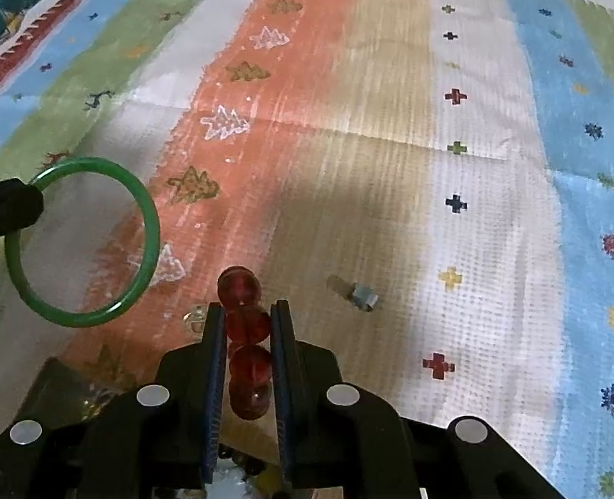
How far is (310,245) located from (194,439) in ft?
0.69

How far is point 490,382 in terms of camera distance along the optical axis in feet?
0.73

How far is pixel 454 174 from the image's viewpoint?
296mm

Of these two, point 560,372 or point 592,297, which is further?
point 592,297

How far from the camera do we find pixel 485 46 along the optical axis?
1.232 feet

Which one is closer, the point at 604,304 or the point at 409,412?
the point at 409,412

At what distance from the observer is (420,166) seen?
0.988ft

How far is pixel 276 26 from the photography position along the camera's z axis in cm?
40.0

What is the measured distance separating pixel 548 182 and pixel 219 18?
0.38m

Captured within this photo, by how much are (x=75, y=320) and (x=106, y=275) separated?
0.418 ft

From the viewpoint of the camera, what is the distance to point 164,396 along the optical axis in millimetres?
76

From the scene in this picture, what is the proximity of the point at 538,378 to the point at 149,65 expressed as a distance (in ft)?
1.43

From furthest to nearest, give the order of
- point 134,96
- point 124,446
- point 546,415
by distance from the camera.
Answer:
point 134,96 → point 546,415 → point 124,446

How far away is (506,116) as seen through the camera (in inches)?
12.76

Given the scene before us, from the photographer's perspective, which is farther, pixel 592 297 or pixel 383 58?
pixel 383 58

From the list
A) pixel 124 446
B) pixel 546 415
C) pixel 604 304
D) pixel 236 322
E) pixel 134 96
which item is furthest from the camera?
pixel 134 96

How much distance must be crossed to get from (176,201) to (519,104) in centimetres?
31.4

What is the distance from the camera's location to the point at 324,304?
25.3cm

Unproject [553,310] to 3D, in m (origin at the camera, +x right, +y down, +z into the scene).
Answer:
(0.166, 0.043, 0.241)

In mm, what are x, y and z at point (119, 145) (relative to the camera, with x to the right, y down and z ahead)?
(-160, -89, 322)

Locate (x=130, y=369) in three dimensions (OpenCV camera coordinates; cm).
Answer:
(-10.7, 7.6, 23.3)

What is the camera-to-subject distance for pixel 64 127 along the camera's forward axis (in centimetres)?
33.9

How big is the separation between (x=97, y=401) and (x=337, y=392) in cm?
13.3
